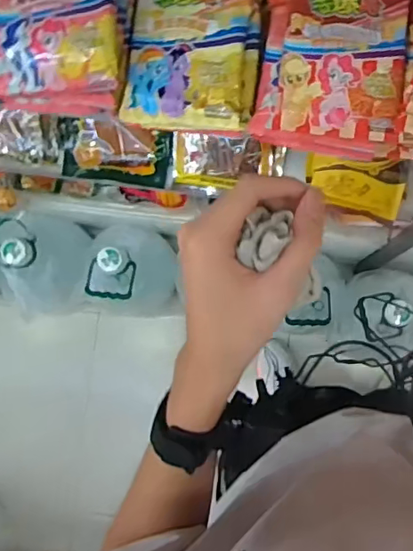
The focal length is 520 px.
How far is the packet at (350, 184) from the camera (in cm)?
86.7
